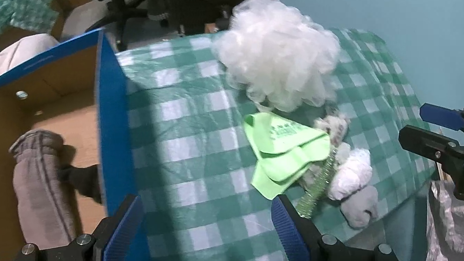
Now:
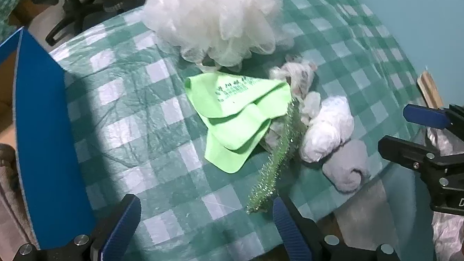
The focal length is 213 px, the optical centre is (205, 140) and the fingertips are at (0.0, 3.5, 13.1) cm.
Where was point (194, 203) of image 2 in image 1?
[236, 220]
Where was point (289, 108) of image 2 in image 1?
[330, 156]
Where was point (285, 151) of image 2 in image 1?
[322, 189]
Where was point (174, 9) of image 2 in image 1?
[252, 55]
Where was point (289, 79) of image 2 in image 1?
[329, 130]
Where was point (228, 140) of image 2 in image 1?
[274, 172]
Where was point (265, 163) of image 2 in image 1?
[304, 196]
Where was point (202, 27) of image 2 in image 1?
[269, 74]
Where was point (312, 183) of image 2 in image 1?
[331, 217]
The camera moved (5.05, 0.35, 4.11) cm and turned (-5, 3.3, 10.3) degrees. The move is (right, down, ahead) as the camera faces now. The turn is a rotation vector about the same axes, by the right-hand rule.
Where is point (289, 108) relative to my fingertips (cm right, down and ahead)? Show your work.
Same point in image 1: (330, 156)
Lens distortion: too large to triangulate
Depth by eye ≈ 15.9 cm
Right of the camera ≈ 6.7 cm
Down from the camera ≈ -2.6 cm
Offset = (right, down, depth) − fingertips = (6.7, -2.6, 15.9) − (0.0, 3.5, 13.1) = (6.7, -6.1, 2.8) cm
Would closing now pinch that exact spot? no
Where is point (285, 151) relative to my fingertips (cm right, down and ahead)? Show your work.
Same point in image 1: (322, 189)
Lens distortion: too large to triangulate
Depth by eye ≈ 15.7 cm
Right of the camera ≈ 6.2 cm
Down from the camera ≈ 0.9 cm
Offset = (right, down, depth) − fingertips = (6.2, 0.9, 15.7) − (0.0, 3.5, 13.1) = (6.2, -2.6, 2.6) cm
Would closing now pinch that exact spot? no
